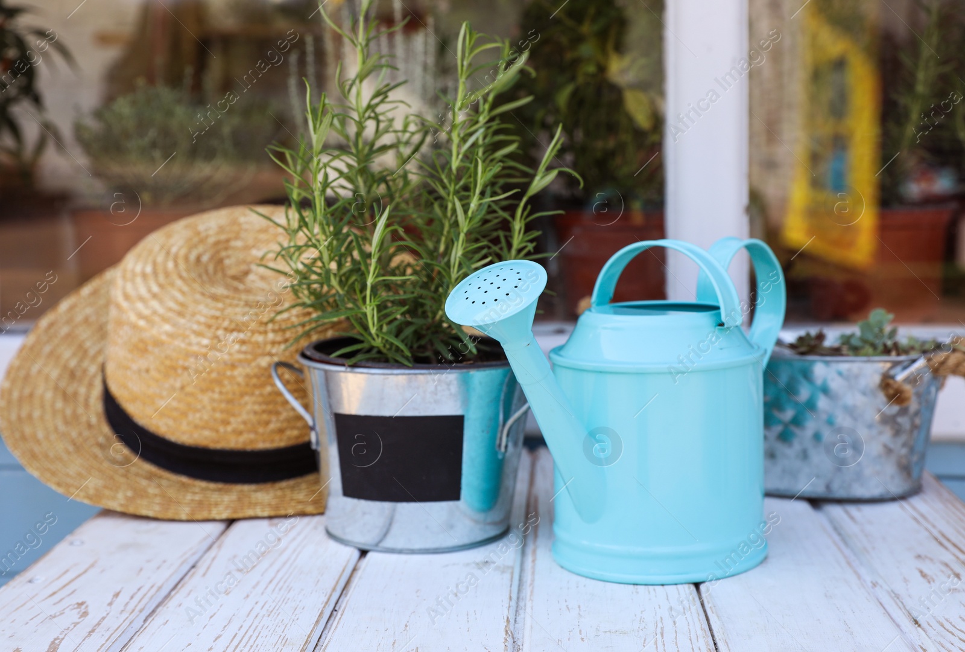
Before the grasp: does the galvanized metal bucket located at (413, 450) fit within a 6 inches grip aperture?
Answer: No
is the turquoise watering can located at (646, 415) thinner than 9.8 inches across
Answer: Yes
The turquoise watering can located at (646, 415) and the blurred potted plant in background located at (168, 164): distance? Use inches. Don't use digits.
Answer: Twenty-nine inches
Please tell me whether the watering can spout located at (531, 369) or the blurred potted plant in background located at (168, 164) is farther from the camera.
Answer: The blurred potted plant in background
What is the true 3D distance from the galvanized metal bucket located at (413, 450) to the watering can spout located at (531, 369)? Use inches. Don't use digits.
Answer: Five inches
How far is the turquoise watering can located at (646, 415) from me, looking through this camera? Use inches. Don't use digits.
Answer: Thirty-three inches
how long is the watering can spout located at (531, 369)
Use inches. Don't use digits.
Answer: Seven inches
